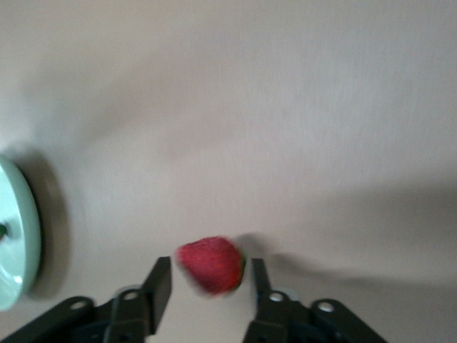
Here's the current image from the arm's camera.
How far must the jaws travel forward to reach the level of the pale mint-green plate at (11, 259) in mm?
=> 202 mm
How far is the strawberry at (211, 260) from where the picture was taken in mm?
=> 157 mm
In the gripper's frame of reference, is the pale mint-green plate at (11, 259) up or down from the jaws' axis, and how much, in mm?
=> down: 81 mm
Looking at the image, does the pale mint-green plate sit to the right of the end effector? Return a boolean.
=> false
